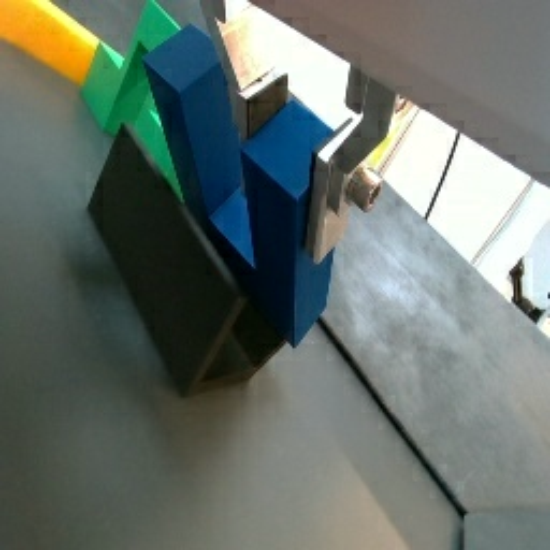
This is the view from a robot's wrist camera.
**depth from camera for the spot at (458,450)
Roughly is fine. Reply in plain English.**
The spot at (458,450) has a depth from the camera of 31 cm.

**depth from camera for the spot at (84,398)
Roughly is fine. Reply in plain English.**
The spot at (84,398) has a depth from the camera of 13 cm.

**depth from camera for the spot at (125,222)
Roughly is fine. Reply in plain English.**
The spot at (125,222) has a depth from the camera of 19 cm.

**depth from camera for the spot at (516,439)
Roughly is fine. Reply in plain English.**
The spot at (516,439) has a depth from the camera of 32 cm.

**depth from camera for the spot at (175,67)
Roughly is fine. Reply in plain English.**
The spot at (175,67) has a depth from the camera of 15 cm.

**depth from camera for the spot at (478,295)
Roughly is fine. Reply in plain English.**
The spot at (478,295) has a depth from the camera of 40 cm.

